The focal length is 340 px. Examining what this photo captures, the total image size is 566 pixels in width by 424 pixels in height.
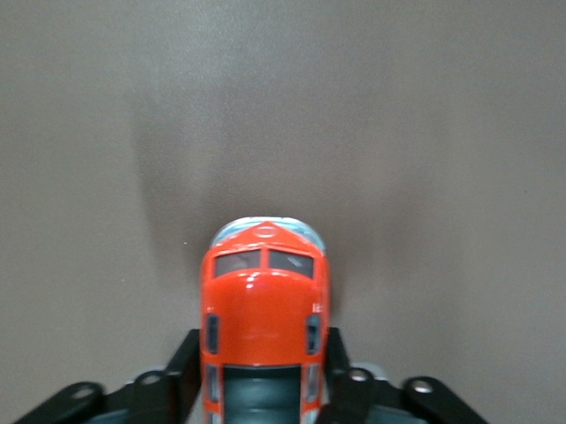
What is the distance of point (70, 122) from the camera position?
0.15 meters

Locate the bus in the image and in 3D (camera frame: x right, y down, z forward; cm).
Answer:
(263, 329), at (-0.7, 3.7, 11.3)

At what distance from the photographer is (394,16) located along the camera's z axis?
0.15 meters

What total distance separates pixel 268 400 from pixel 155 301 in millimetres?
82

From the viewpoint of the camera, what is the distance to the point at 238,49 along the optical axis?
0.15 metres

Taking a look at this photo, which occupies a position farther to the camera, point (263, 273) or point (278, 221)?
point (278, 221)

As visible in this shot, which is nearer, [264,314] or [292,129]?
[264,314]

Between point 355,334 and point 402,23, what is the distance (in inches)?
5.83

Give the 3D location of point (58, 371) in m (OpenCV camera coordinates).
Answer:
(-0.115, 0.079, 0.172)

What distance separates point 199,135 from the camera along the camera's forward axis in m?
0.16

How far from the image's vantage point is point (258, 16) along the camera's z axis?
0.494 ft

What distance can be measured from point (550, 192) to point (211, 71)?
17.0 cm

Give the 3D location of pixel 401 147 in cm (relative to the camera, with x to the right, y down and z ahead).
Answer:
(5.4, -3.2, 15.9)

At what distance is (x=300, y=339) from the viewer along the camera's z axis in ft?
0.38

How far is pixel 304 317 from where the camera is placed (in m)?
0.12

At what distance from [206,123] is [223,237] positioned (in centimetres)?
5.5

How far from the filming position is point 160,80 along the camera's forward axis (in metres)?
0.15
